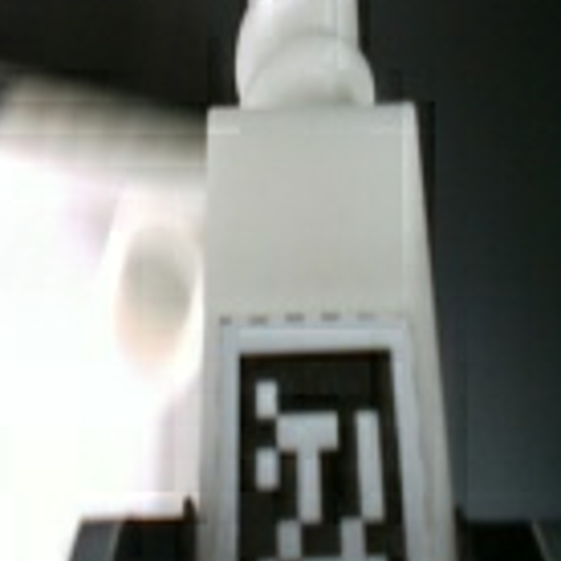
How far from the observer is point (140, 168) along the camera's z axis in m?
0.18

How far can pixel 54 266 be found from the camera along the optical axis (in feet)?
0.68

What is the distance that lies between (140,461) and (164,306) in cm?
4.6

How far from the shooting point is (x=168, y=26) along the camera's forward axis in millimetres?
194

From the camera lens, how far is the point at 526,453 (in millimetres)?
236

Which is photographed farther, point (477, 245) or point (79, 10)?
point (477, 245)

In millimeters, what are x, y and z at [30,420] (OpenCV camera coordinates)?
(-84, 26, 218)

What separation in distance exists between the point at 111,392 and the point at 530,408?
0.15 m

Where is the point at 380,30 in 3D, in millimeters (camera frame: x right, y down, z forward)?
(31, -44, 199)

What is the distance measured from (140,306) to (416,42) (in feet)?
0.32

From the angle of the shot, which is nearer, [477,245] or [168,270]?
[168,270]

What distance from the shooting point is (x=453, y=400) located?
0.23 metres

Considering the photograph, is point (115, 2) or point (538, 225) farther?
point (538, 225)

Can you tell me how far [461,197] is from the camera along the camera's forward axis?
0.21 meters

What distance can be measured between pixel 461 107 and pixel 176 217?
9.3 cm

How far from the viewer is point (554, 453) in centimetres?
23.7

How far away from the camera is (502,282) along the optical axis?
221 millimetres

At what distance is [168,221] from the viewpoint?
0.619 feet

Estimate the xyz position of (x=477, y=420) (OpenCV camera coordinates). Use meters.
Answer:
(0.070, 0.028, 0.231)

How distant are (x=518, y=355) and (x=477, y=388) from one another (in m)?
0.01

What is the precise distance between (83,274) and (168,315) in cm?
3.4
